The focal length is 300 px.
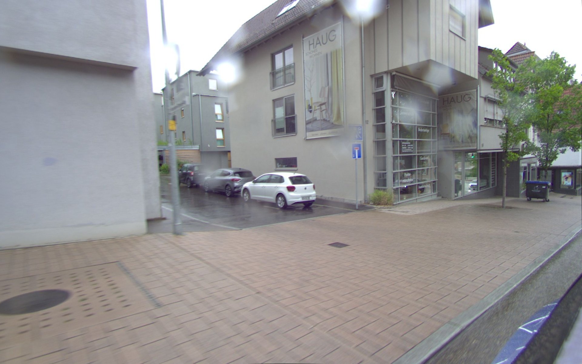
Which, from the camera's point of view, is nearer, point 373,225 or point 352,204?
point 373,225

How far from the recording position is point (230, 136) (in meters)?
22.0

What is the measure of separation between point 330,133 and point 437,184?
7.93 m

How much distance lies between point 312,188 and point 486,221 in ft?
20.7

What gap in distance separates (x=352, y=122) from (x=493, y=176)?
14.7 m

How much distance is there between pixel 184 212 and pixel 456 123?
1506 cm

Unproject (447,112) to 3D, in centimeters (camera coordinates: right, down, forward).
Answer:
(916, -359, 1720)

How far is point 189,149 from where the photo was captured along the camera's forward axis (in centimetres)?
3401

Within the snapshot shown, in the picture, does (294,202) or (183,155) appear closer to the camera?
(294,202)

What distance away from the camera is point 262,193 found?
44.2 feet

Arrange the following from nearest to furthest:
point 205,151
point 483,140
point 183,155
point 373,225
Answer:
point 373,225
point 483,140
point 183,155
point 205,151

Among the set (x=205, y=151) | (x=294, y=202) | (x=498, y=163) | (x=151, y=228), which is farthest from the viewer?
(x=205, y=151)

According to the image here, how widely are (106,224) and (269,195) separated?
747 centimetres

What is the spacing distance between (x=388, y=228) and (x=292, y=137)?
968 cm

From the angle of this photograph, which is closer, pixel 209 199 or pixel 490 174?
pixel 209 199

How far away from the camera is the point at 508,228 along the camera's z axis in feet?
29.1

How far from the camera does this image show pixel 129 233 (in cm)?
651

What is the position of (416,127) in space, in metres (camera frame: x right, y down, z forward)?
(7.92, -3.00, 18.35)

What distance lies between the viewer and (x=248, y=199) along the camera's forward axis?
14278 millimetres

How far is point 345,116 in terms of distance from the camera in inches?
551

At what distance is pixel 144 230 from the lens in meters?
7.37

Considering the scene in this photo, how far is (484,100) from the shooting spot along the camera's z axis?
16137mm

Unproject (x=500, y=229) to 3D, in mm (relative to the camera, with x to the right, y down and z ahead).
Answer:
(6123, 1407, 8643)
